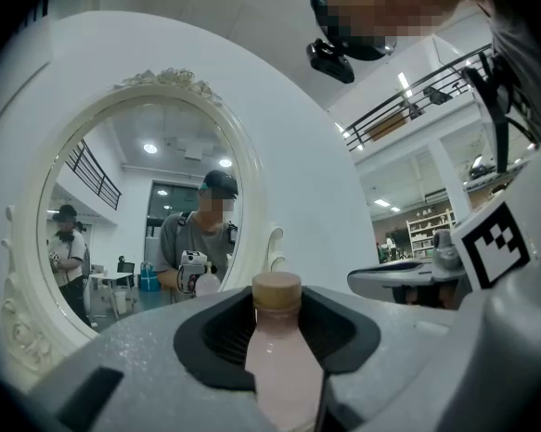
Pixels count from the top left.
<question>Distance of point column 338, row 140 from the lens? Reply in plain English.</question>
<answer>Point column 338, row 140 appears at a camera distance of 851 mm.</answer>
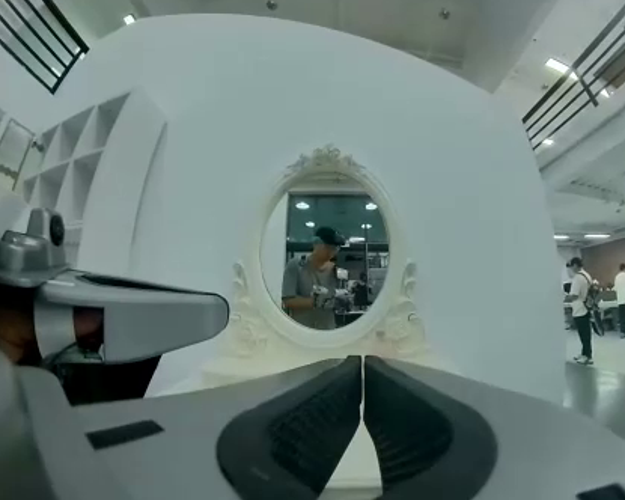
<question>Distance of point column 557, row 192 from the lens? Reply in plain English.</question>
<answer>Point column 557, row 192 appears at a camera distance of 2077 mm.</answer>
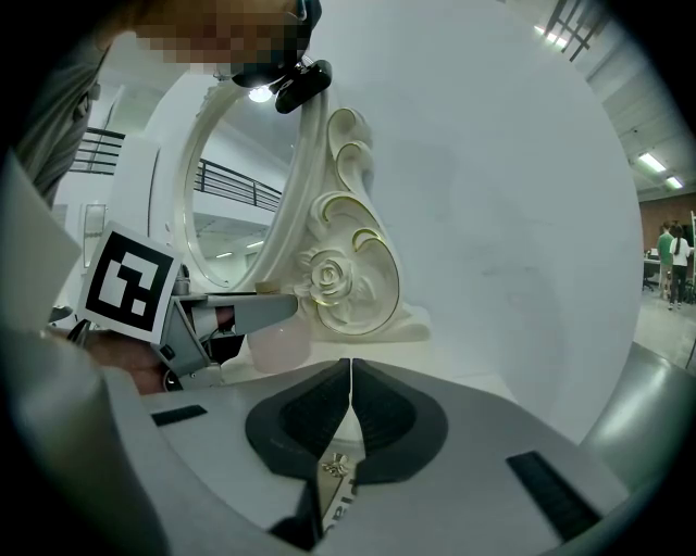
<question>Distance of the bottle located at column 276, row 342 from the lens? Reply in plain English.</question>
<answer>The bottle located at column 276, row 342 appears at a camera distance of 183 mm.</answer>
